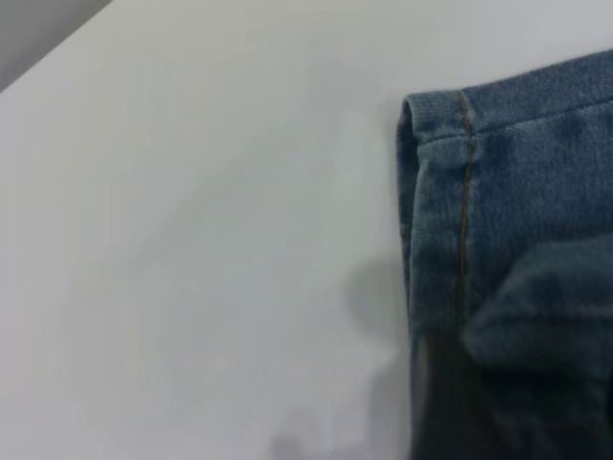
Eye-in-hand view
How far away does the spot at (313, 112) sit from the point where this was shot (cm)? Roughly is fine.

Around 30 centimetres

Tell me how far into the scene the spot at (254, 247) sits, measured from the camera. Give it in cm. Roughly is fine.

Around 29 centimetres

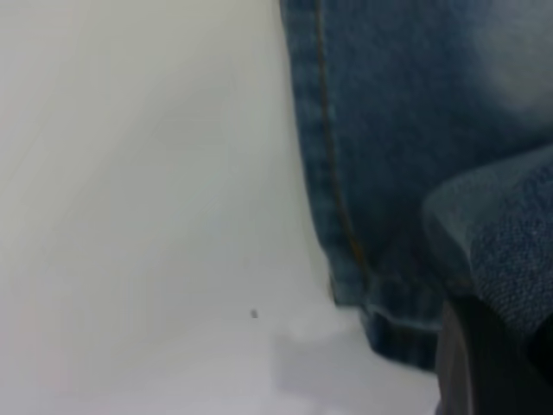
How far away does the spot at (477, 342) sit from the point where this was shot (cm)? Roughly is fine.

Around 10 centimetres

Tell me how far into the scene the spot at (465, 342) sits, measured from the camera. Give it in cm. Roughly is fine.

Around 10 centimetres

